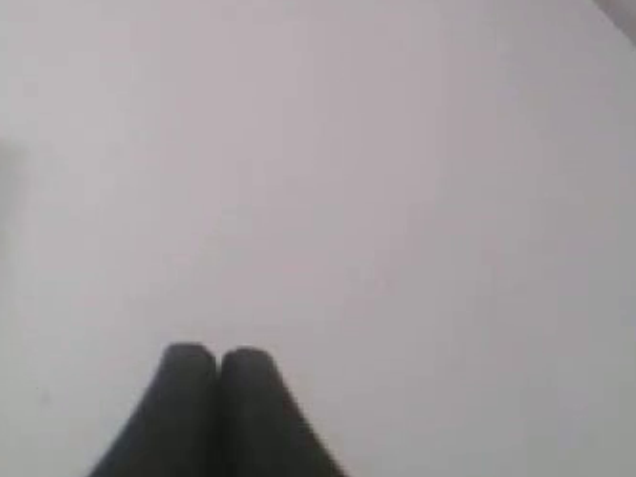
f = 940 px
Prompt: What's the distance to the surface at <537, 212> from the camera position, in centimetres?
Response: 45.7 centimetres

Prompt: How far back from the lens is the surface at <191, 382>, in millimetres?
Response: 107 millimetres

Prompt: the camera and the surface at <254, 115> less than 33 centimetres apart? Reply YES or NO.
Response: NO

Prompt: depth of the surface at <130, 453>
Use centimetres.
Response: 9.1 centimetres

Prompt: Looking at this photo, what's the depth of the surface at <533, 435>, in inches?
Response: 13.8 inches

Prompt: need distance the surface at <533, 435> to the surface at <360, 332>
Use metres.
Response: 0.076 metres

